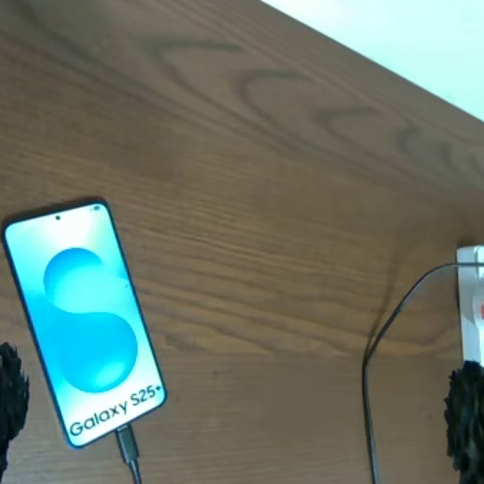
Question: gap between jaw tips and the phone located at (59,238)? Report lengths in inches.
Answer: 10.0

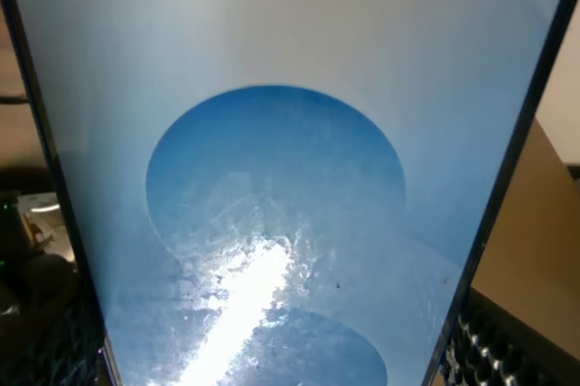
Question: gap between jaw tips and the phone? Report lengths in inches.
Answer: 2.2

